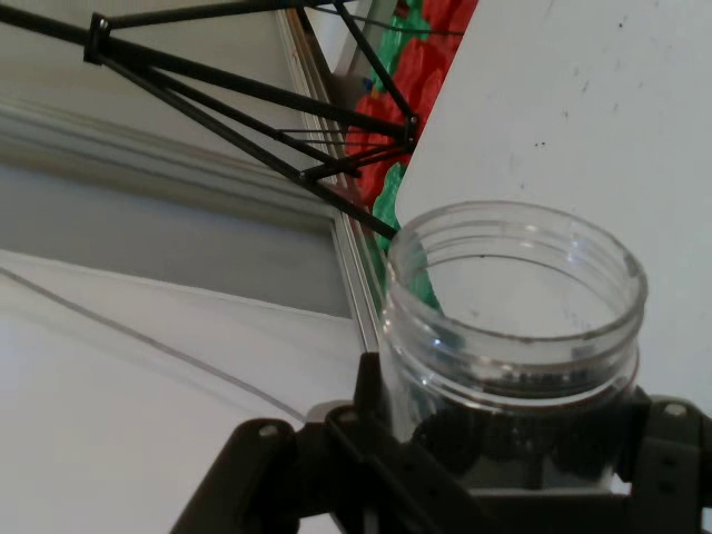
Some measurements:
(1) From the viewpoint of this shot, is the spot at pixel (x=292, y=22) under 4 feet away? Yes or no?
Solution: No
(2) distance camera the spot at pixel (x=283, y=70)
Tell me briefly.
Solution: Estimated at 6.7 feet.
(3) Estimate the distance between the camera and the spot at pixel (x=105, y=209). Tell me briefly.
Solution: 3.4 feet from the camera.
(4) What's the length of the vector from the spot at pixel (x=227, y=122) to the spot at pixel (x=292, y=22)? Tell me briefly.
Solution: Around 3.3 feet.
